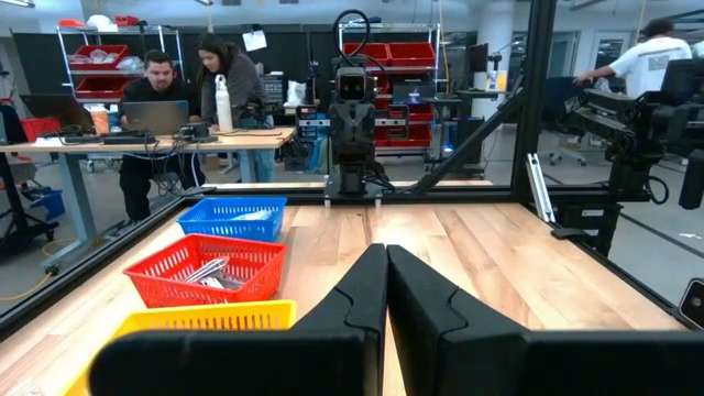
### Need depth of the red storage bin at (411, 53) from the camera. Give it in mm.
3727 mm

